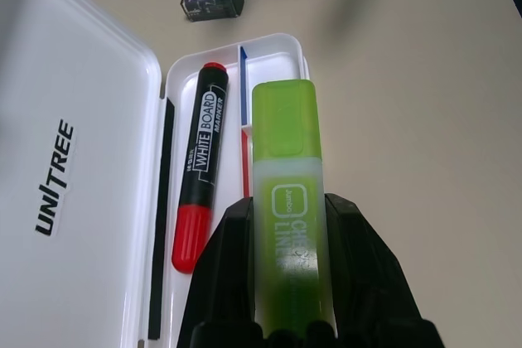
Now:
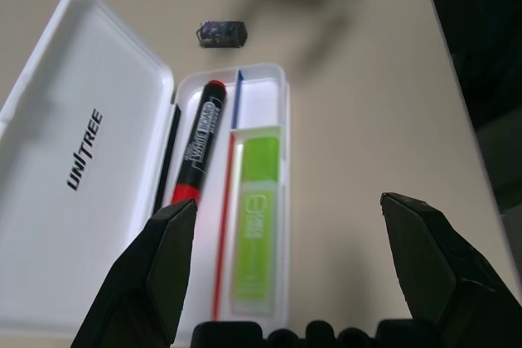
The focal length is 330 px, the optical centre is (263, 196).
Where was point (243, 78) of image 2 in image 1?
[246, 56]
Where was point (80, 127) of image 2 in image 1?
[45, 148]
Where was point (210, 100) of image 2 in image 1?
[210, 90]
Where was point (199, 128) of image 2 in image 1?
[200, 128]
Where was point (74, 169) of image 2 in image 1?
[43, 207]
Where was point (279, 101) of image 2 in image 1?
hidden
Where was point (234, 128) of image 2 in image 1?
[244, 123]
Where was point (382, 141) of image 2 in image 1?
[436, 123]
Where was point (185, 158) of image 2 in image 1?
[187, 170]
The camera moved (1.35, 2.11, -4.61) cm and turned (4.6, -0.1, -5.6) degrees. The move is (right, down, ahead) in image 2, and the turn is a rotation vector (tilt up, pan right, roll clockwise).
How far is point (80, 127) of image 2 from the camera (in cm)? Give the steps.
Same point in image 1: (45, 148)
Lens distortion: small
Corrected for the turn = (45, 148) rotated by (-4.6, 0.1, 5.6) degrees = (53, 154)
Disparity in x = 53 − 80 = -27 px
Pixels from centre = 53 − 263 = -210 px
Depth = (focal length × move right − pixels from centre × move ahead) ÷ disparity = (330 × 1.35 − (-210) × (-4.61)) ÷ (-27) = (445.5 − 968.1) ÷ (-27) = -522.6 ÷ (-27) = 19.4 cm
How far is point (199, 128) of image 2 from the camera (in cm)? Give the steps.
Same point in image 1: (200, 128)
Lens distortion: small
Corrected for the turn = (200, 128) rotated by (-4.6, 0.1, 5.6) degrees = (207, 150)
Disparity in y = 150 − 128 = 22 px
Pixels from centre = 150 − 196 = -46 px
Depth = (focal length × move down − pixels from centre × move ahead) ÷ disparity = (330 × 2.11 − (-46) × (-4.61)) ÷ 22 = (696.3 − 212.06) ÷ 22 = 484.24 ÷ 22 = 22.0 cm
